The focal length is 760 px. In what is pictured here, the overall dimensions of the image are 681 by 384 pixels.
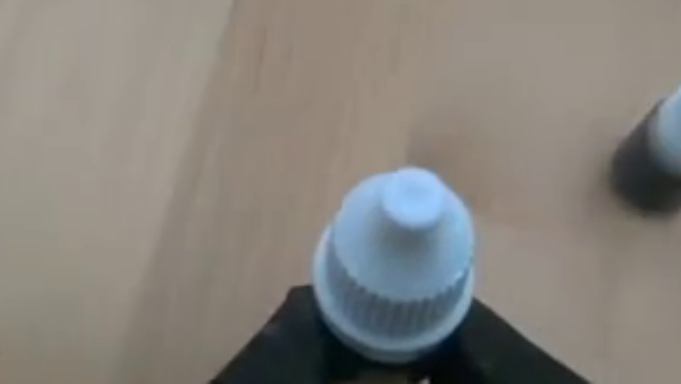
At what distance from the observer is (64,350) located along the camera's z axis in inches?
6.08

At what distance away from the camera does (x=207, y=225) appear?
0.16m

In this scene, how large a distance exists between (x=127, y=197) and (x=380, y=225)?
10.1cm

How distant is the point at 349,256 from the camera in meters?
0.08

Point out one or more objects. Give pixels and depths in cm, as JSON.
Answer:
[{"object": "tiny food coloring bottle", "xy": [391, 277], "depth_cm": 7.8}]

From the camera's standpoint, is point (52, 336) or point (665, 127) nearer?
point (665, 127)

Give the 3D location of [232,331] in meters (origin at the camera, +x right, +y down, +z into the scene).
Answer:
(-0.022, 0.029, 0.155)

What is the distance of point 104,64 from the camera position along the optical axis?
0.575ft

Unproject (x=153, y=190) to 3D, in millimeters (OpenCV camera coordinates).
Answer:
(-41, 0, 165)

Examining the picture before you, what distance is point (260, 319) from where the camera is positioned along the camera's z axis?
15.6 centimetres

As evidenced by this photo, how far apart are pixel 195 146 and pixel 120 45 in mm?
32

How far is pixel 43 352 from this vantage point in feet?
0.51

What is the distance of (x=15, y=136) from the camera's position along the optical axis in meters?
0.17

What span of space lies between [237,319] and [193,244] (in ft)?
0.06

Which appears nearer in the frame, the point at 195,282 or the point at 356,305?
the point at 356,305

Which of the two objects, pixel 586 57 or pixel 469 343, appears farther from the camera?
pixel 586 57

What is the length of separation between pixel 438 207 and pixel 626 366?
9.6 cm

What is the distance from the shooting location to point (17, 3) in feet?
0.59
